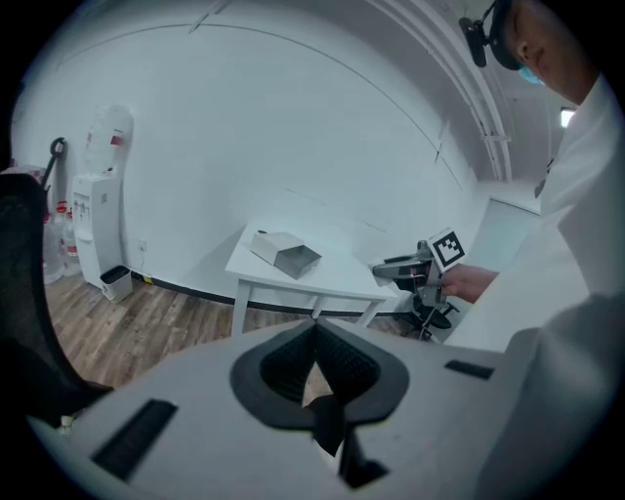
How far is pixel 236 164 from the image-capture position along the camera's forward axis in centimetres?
75.7

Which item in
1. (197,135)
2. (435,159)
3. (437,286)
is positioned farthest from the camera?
(435,159)

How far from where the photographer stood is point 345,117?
79.3 centimetres

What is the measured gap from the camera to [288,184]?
89.2 cm

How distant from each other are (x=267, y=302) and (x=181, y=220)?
3.023ft

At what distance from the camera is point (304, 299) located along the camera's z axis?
132.1 centimetres

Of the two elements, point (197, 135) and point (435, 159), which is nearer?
point (197, 135)

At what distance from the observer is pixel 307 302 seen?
134.5 centimetres

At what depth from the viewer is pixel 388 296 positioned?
28.64 inches

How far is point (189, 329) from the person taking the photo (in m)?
0.737

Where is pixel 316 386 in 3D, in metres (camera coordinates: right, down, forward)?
(0.017, 0.907, 0.766)

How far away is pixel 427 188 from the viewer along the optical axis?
47.38 inches

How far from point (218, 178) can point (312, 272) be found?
0.798m

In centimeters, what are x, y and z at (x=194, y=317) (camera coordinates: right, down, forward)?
(-86.0, 49.3, 83.0)

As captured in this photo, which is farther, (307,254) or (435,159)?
(435,159)

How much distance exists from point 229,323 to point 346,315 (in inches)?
47.62

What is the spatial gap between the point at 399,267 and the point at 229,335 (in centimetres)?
112.7
